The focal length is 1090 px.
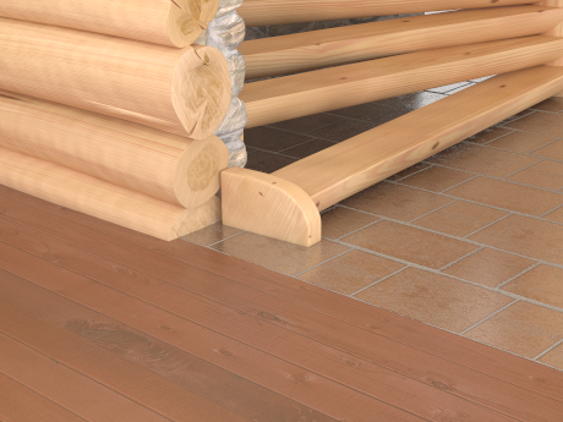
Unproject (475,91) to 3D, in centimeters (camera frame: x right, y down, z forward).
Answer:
(114, -71, 668)

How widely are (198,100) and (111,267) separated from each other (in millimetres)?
834

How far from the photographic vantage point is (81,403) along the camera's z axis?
12.0 feet

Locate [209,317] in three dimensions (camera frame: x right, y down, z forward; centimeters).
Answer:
(-28, 42, 428)

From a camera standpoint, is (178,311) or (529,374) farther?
(178,311)

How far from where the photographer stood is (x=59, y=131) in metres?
5.49

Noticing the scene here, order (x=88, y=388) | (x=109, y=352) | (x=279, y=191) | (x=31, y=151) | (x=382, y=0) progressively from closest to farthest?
(x=88, y=388), (x=109, y=352), (x=279, y=191), (x=31, y=151), (x=382, y=0)

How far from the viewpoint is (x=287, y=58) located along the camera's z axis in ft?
20.4

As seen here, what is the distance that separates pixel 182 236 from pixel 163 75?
790 millimetres

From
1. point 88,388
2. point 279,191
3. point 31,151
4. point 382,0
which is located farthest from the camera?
point 382,0

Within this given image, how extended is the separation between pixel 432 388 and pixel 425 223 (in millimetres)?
1559

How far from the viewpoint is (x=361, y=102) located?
20.0 ft

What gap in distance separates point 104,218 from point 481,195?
6.15ft

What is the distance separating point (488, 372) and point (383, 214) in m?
1.58

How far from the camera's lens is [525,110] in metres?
6.98

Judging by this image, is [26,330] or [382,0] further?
[382,0]

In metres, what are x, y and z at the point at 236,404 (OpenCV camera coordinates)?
(-0.15, 0.65, 3.65)

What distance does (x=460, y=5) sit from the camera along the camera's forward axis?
697 cm

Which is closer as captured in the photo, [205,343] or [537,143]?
[205,343]

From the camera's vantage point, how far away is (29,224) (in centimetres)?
526

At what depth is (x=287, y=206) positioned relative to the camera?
195 inches

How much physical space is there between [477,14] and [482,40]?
0.17 metres

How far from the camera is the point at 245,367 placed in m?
3.89
